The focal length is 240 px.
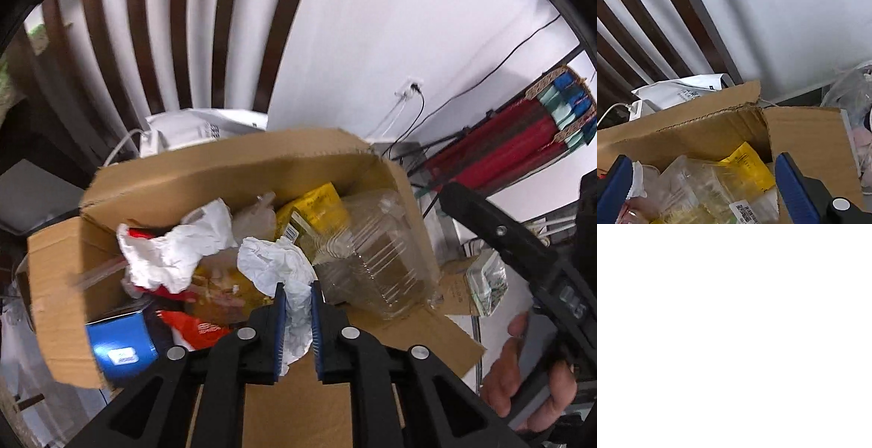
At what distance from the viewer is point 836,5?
1.706 ft

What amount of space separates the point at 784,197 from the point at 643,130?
0.21 metres

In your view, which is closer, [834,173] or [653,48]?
[834,173]

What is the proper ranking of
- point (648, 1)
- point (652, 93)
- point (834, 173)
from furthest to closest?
point (652, 93)
point (648, 1)
point (834, 173)

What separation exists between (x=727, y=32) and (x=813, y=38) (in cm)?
23.3

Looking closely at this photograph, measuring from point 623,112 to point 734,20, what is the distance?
12.79 inches

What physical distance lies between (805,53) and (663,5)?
1.444ft

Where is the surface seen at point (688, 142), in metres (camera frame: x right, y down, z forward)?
(-0.051, 0.035, 0.265)

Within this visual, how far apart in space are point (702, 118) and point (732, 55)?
410mm

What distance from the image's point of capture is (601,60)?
394 millimetres

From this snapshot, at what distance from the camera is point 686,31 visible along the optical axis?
0.38 m

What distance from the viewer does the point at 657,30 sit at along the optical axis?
348 millimetres

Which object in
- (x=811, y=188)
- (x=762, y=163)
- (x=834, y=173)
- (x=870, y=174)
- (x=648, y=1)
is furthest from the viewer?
(x=870, y=174)

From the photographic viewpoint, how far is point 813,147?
19.4 cm

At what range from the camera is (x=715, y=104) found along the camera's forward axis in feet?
0.83

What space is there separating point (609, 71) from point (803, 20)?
1.498 feet

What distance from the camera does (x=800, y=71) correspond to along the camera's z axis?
2.303ft

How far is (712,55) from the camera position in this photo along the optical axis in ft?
1.28

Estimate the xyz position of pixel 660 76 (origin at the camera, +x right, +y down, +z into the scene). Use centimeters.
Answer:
(-13.6, -6.5, 43.1)

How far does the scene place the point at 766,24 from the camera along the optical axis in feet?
1.81

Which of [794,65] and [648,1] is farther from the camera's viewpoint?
[794,65]

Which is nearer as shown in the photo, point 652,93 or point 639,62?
point 639,62

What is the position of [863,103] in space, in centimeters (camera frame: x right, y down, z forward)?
(40.0, -1.8, 67.5)
